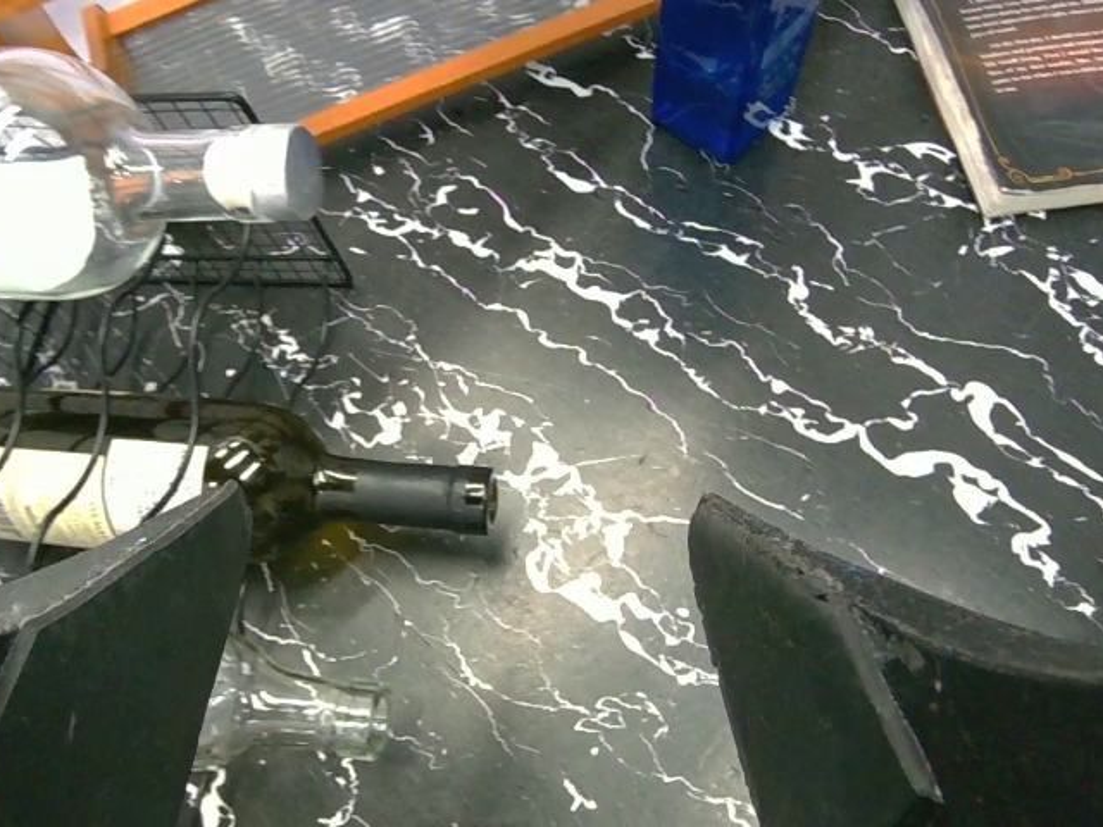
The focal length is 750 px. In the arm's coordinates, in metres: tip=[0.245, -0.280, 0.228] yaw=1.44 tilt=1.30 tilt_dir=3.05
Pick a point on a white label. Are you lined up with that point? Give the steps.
White label: at (124, 486)
Where the gripper would land if lowered vertically: (531, 647)
Error right in the picture ≈ -0.163 m
Error up in the picture ≈ 0.057 m
Picture right, in the arm's axes = (cos(yaw), sin(yaw)) = (cos(1.44), sin(1.44)) = (0.130, 0.991)
Picture up, in the arm's axes = (-sin(yaw), cos(yaw)) = (-0.991, 0.130)
Move = error right × picture right + error up × picture up = -0.163 × (0.130, 0.991) + 0.057 × (-0.991, 0.130) = (-0.078, -0.154) m
Goal = tip + move = (0.245, -0.280) + (-0.078, -0.154) = (0.167, -0.434) m
Distance to move = √((-0.078)² + (-0.154)²) = 0.173 m
Lined up (within 0.02 m)? 0.173 ≥ 0.02, so no
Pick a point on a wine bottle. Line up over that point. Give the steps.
Wine bottle: at (307, 486)
Where the gripper would land if lowered vertically: (531, 647)
Error right in the picture ≈ -0.091 m
Error up in the picture ≈ 0.061 m
Picture right, in the arm's axes = (cos(yaw), sin(yaw)) = (cos(1.44), sin(1.44)) = (0.130, 0.991)
Picture up, in the arm's axes = (-sin(yaw), cos(yaw)) = (-0.991, 0.130)
Move = error right × picture right + error up × picture up = -0.091 × (0.130, 0.991) + 0.061 × (-0.991, 0.130) = (-0.072, -0.082) m
Goal = tip + move = (0.245, -0.280) + (-0.072, -0.082) = (0.173, -0.362) m
Distance to move = √((-0.072)² + (-0.082)²) = 0.109 m
Lined up to begin with (within 0.02 m)? 0.109 ≥ 0.02, so no
